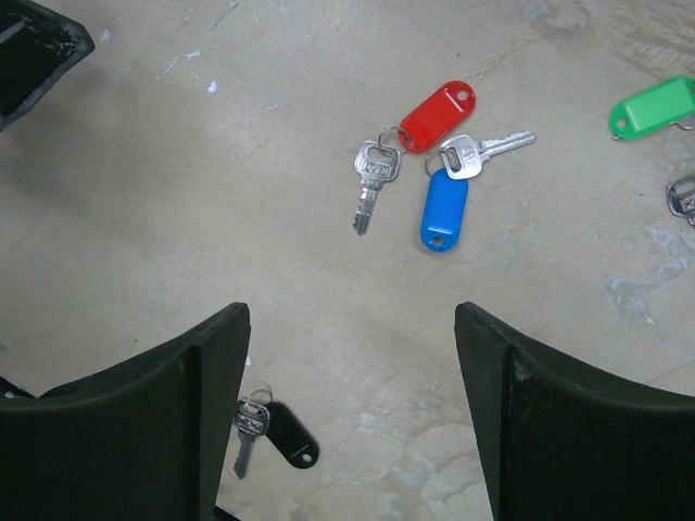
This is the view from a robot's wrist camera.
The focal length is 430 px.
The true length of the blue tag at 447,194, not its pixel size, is 4.2 centimeters.
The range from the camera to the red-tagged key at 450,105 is 23.6 centimeters.
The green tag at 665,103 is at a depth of 22.7 centimeters.
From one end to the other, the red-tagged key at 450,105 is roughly 4.8 centimeters.
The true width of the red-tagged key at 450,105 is 2.1 centimeters.
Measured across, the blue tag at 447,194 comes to 2.2 centimeters.
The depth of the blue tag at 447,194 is 23.9 centimeters.
